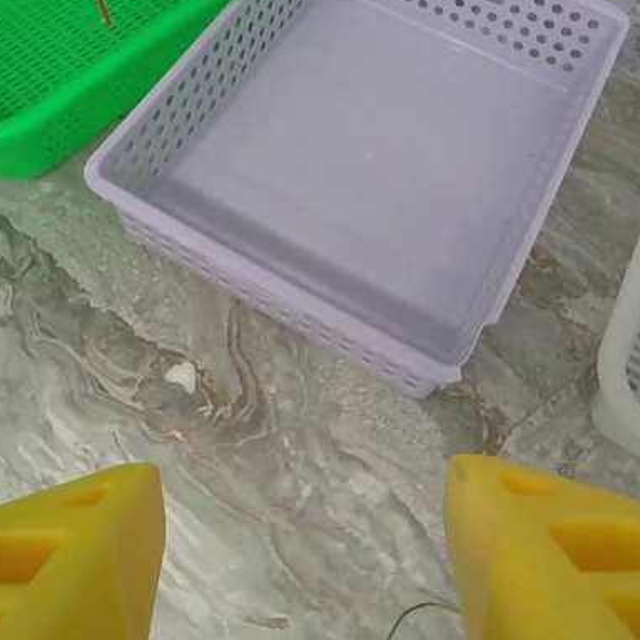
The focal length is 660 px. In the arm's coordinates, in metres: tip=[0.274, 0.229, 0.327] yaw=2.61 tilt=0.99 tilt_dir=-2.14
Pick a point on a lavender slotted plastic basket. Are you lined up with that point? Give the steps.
Lavender slotted plastic basket: pixel (350, 157)
Going straight down, the gripper lands at: (277, 600)
Offset right in the picture ≈ 0.055 m
Offset up in the picture ≈ 0.301 m
Picture right, in the arm's axes = (cos(yaw), sin(yaw)) = (cos(2.61), sin(2.61)) = (-0.862, 0.507)
Picture up, in the arm's axes = (-sin(yaw), cos(yaw)) = (-0.507, -0.862)
Move = offset right × picture right + offset up × picture up = 0.055 × (-0.862, 0.507) + 0.301 × (-0.507, -0.862) = (-0.200, -0.232) m
Target = tip + move = (0.274, 0.229) + (-0.200, -0.232) = (0.074, -0.003) m
Distance to move = √((-0.200)² + (-0.232)²) = 0.306 m
Lined up (within 0.02 m)? 0.306 ≥ 0.02, so no
